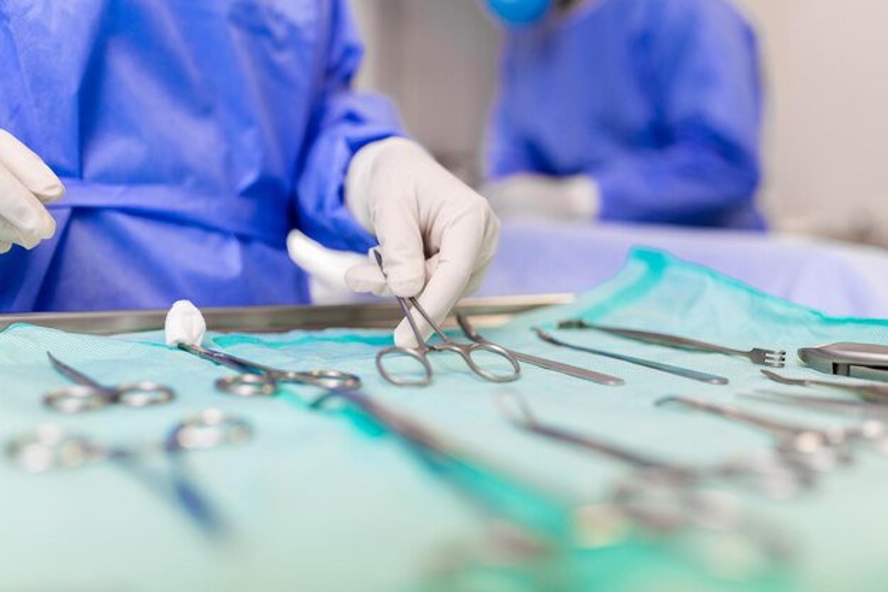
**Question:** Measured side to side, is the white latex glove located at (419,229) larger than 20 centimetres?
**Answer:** nope

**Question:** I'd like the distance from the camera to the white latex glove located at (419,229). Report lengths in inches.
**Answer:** 34.9 inches, roughly.

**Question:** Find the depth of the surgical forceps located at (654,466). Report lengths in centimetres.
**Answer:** 53.2 centimetres or so.

